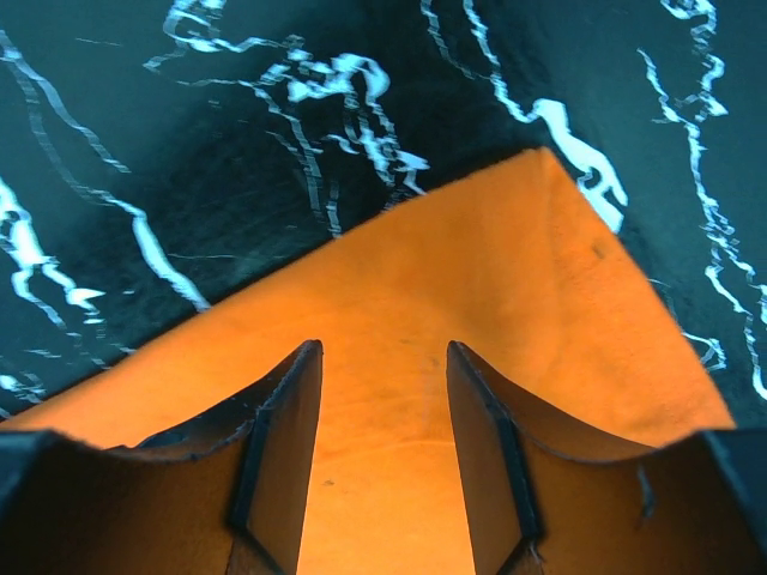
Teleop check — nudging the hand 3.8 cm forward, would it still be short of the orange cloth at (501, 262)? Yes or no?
No
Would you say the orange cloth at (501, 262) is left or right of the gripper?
Right
